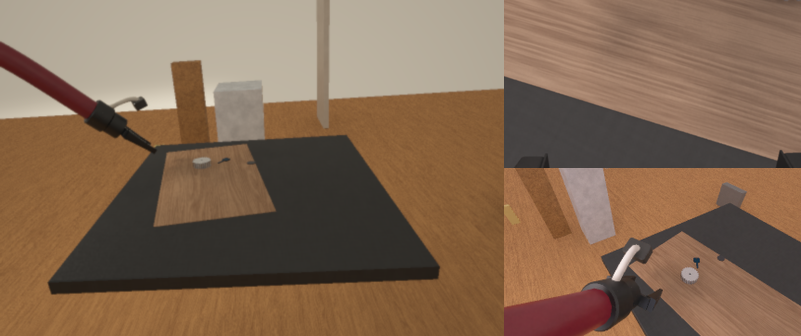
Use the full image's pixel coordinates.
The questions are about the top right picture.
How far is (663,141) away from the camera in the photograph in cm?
17.9

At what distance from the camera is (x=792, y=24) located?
0.659ft

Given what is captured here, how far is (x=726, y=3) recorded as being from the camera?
20.3 centimetres

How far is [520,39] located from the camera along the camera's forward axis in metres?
0.189

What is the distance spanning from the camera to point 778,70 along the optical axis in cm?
19.3

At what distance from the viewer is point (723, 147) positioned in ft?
0.590

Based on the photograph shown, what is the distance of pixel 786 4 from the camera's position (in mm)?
204

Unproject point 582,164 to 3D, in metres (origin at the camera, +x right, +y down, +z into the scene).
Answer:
(-0.033, 0.038, 0.173)

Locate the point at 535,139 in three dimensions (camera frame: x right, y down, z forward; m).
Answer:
(-0.056, 0.027, 0.175)

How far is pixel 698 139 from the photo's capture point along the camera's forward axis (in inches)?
7.09

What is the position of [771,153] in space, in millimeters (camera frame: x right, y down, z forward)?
(56, 33, 179)

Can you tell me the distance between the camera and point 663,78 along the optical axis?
18.8 centimetres
